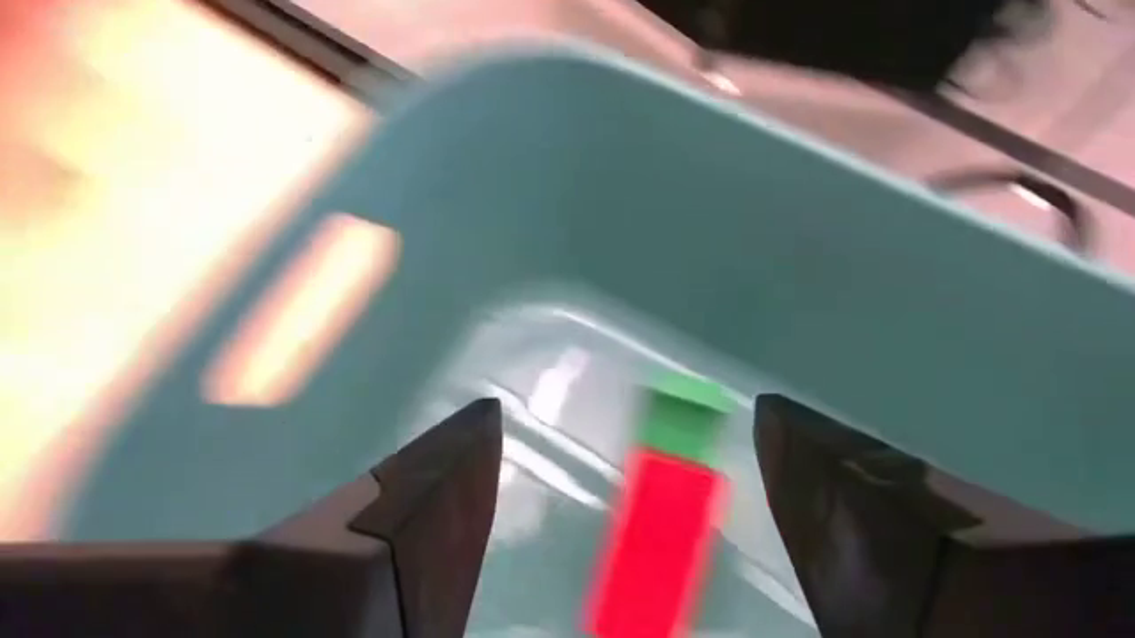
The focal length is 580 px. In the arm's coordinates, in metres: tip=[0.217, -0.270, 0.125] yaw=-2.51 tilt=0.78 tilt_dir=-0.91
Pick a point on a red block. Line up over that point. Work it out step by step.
Red block: pixel (657, 521)
Spot straight below the gripper: (609, 503)
Offset right in the image ≈ 0.012 m
Offset up in the image ≈ -0.012 m
Image right, in the arm's axes = (cos(yaw), sin(yaw)) = (cos(-2.51), sin(-2.51)) = (-0.807, -0.590)
Image up, in the arm's axes = (-sin(yaw), cos(yaw)) = (0.590, -0.807)
Move = offset right * image right + offset up * image up = 0.012 * (-0.807, -0.590) + (-0.012) * (0.590, -0.807) = (-0.017, 0.003) m
Target = tip + move = (0.217, -0.270) + (-0.017, 0.003) = (0.200, -0.267) m
Distance to move = sqrt((-0.017)^2 + 0.003^2) = 0.017 m
Lined up to begin with (within 0.02 m)? 0.017 < 0.02, so yes
